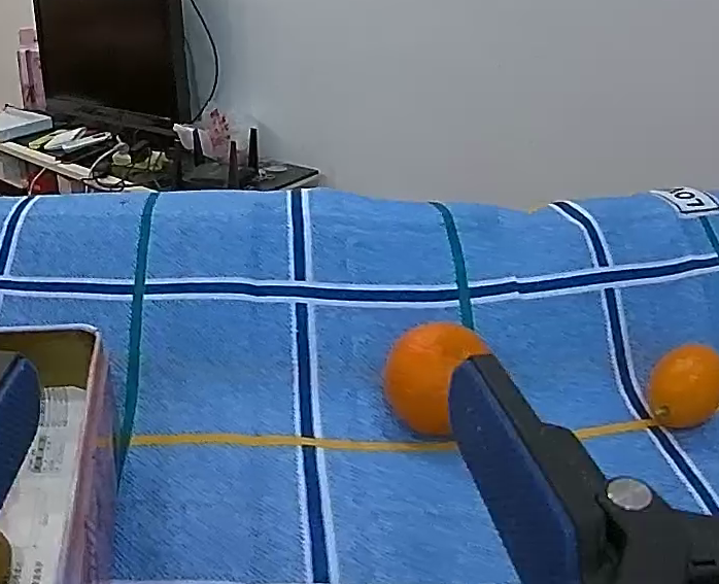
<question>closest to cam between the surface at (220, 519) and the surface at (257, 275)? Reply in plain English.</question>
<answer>The nearer one is the surface at (220, 519).</answer>
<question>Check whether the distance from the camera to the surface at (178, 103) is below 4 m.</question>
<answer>yes</answer>
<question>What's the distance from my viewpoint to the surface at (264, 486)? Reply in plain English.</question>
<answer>The depth is 0.23 m.</answer>
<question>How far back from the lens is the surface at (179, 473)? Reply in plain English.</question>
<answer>Looks like 0.24 m.</answer>
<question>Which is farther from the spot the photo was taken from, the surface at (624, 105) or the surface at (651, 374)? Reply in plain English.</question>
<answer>The surface at (624, 105).</answer>
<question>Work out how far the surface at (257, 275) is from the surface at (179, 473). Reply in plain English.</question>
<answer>Approximately 0.11 m.</answer>
